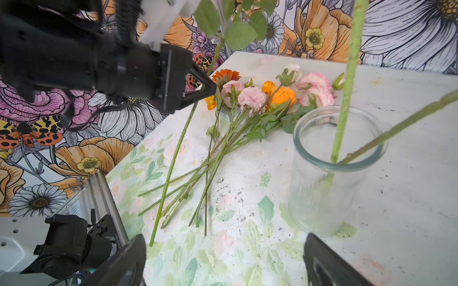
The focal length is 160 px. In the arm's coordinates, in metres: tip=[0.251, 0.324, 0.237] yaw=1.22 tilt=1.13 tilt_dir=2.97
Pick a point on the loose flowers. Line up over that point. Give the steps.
Loose flowers: pixel (252, 98)
Where the gripper would land: (271, 265)
Gap right in the picture ≈ 0.018 m (measured in the arm's xy plane; from this camera angle, the point appears left of the landing spot)
Gap up in the picture ≈ 0.332 m
Picture right, in the arm's axes = (cos(yaw), sin(yaw)) = (cos(1.22), sin(1.22)) = (0.344, 0.939)
Picture up, in the arm's axes = (-sin(yaw), cos(yaw)) = (-0.939, 0.344)
Move = gap right * picture right + gap up * picture up = 0.018 * (0.344, 0.939) + 0.332 * (-0.939, 0.344) = (-0.306, 0.131) m
Target = tip + move = (0.251, 0.324) + (-0.306, 0.131) = (-0.055, 0.455) m
Distance to move = sqrt((-0.306)^2 + 0.131^2) = 0.333 m
Lined up to begin with (within 0.02 m)? 0.333 >= 0.02, so no
